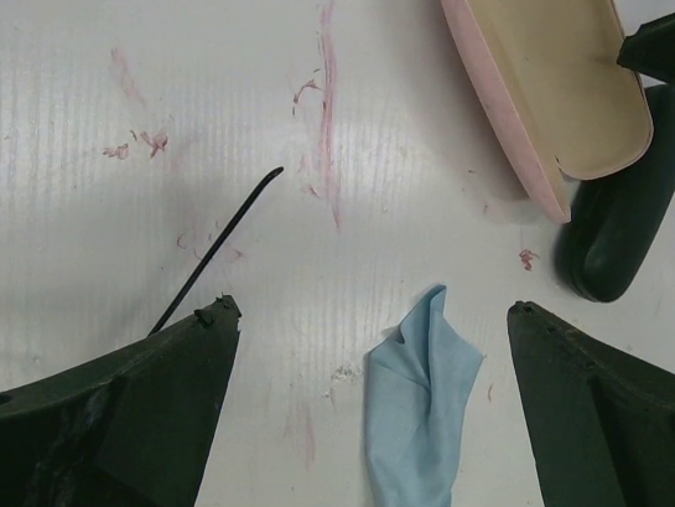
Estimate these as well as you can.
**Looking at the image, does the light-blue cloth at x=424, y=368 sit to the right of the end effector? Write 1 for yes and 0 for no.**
1

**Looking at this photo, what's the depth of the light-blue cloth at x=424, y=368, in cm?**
28.5 cm.

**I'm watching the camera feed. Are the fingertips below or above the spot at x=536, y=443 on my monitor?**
Above.

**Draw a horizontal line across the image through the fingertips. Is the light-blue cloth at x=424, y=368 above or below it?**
Below.

